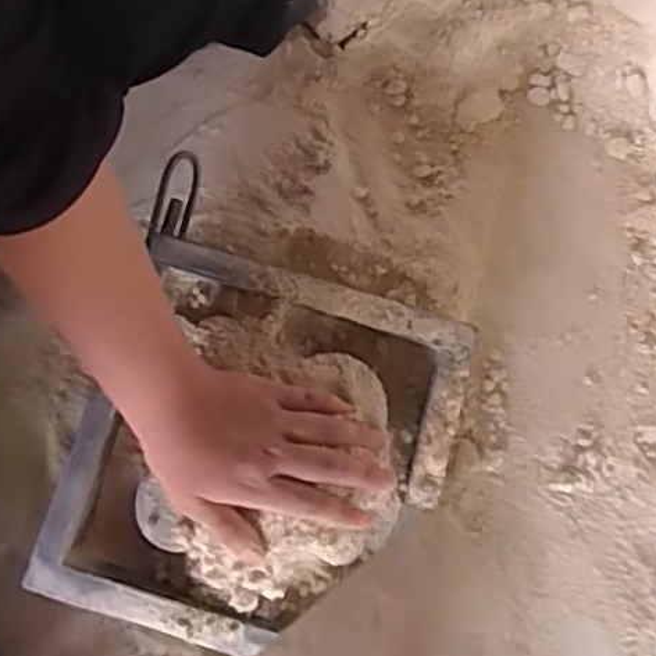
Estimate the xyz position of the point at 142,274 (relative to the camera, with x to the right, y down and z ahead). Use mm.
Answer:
(-105, -32, 450)

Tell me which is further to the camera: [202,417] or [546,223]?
[546,223]

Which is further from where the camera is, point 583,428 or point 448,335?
point 583,428

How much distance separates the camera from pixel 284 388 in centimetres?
53.1

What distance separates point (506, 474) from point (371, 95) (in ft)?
1.123

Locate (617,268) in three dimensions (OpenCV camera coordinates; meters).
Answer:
(0.257, -0.054, 0.695)

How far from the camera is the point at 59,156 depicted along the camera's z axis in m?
0.347

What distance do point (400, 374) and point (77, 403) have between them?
270 millimetres

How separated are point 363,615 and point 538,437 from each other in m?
0.262

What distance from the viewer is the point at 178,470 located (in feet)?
1.622

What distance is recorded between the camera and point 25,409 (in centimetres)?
67.0

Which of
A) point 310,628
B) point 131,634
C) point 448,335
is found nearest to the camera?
point 310,628

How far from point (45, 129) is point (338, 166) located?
0.373 m

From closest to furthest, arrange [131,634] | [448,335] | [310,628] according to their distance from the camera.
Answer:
[310,628] < [448,335] < [131,634]

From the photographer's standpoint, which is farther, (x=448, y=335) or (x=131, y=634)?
(x=131, y=634)

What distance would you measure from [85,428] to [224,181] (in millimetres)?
240

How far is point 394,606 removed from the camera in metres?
0.469

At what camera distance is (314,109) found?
0.688m

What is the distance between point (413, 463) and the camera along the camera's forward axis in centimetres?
55.1

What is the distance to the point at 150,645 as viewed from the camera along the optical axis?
664mm

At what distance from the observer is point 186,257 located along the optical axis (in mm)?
558

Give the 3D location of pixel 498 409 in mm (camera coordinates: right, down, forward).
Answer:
(141, 63, 674)

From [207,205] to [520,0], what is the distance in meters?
0.338
